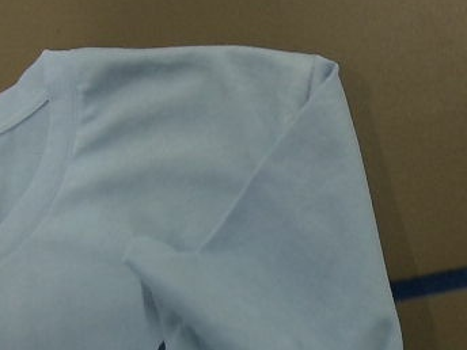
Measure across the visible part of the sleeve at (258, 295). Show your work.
True span ≈ 12.1 cm
Edge pixels: (160, 319), (383, 267)
Span in pixels = √((383 − 160)² + (319 − 267)²) = 229 px
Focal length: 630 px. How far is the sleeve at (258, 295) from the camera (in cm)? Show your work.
Depth = focal length × true span / span in pixels = 630 × 12.1 / 229 = 33.3 cm
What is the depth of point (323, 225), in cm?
31.1
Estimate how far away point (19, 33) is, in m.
0.382
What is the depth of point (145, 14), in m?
0.360
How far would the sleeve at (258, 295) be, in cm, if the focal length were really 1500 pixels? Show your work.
Depth = focal length × true span / span in pixels = 1500 × 12.1 / 229 = 79.3 cm
